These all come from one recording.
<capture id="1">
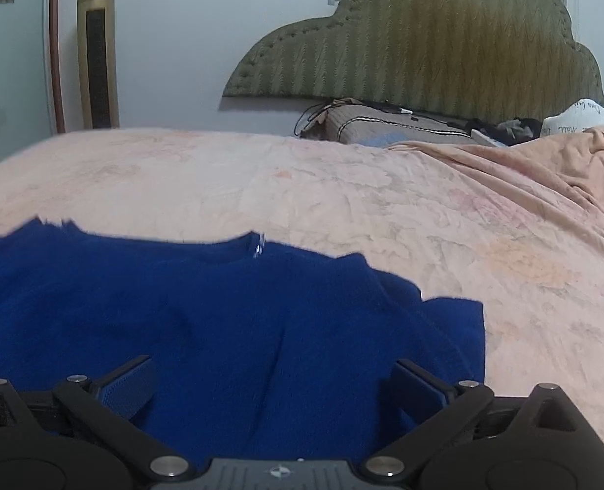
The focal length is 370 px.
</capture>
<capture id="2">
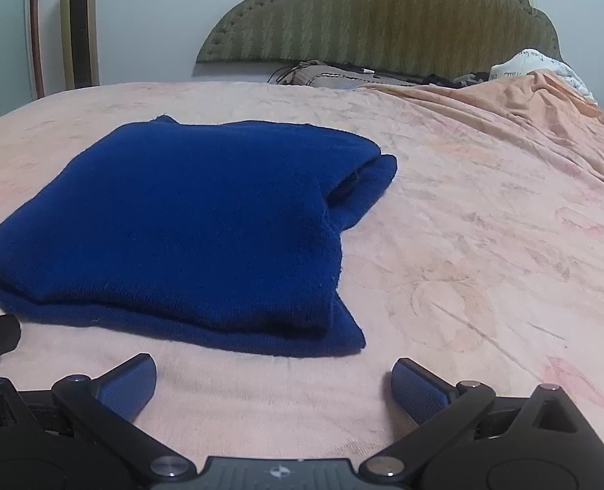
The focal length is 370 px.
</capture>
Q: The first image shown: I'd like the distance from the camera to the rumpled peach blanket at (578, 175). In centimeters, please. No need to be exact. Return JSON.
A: {"answer_cm": 51}
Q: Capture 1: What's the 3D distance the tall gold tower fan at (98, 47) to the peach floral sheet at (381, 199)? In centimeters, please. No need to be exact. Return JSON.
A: {"answer_cm": 112}
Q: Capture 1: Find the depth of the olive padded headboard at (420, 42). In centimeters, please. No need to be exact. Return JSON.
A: {"answer_cm": 121}
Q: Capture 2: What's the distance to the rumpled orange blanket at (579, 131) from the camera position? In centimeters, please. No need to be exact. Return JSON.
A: {"answer_cm": 54}
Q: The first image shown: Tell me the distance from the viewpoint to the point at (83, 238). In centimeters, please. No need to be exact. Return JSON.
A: {"answer_cm": 29}
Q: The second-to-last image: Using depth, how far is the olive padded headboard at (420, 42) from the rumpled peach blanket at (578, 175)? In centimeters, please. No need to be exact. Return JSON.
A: {"answer_cm": 96}
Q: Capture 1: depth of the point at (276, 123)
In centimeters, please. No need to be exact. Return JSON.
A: {"answer_cm": 139}
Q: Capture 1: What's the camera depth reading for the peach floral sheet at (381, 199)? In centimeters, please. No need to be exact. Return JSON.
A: {"answer_cm": 42}
